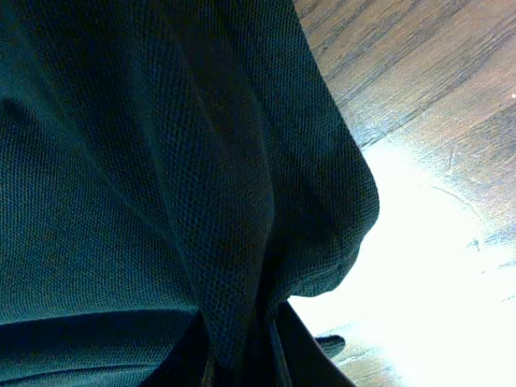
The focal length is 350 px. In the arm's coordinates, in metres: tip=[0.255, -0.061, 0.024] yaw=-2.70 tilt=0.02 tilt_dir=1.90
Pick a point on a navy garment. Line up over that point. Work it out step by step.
Navy garment: pixel (140, 194)
Spot straight below the gripper: (243, 239)
Offset right in the image: about -0.029 m
Offset up in the image: about 0.028 m
Image right, in the arm's axes = (cos(yaw), sin(yaw)) = (cos(-2.70), sin(-2.70)) = (-0.904, -0.427)
Image up, in the arm's axes = (-sin(yaw), cos(yaw)) = (0.427, -0.904)
Move = offset right * image right + offset up * image up = -0.029 * (-0.904, -0.427) + 0.028 * (0.427, -0.904) = (0.038, -0.013) m
Target = tip + move = (0.255, -0.061) + (0.038, -0.013) = (0.293, -0.074) m
Length of the move = sqrt(0.038^2 + (-0.013)^2) = 0.040 m
Already lined up (within 0.02 m)? 0.040 >= 0.02, so no
